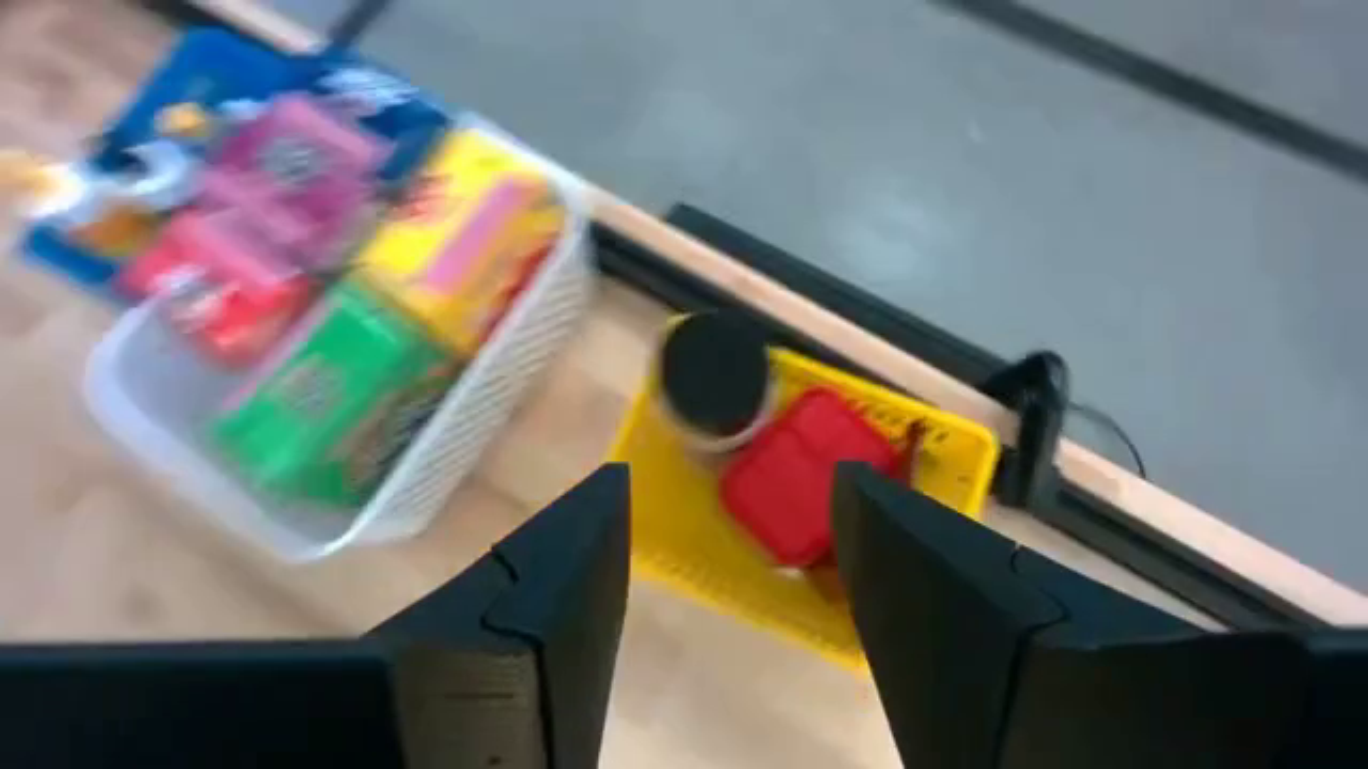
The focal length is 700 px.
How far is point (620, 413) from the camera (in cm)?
36.4
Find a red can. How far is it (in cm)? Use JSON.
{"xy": [796, 490], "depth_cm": 26.4}
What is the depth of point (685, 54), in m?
1.402
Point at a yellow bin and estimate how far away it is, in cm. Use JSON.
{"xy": [939, 453], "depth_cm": 32.3}
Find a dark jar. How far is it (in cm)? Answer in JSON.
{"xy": [712, 368], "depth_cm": 24.5}
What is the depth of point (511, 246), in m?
0.271
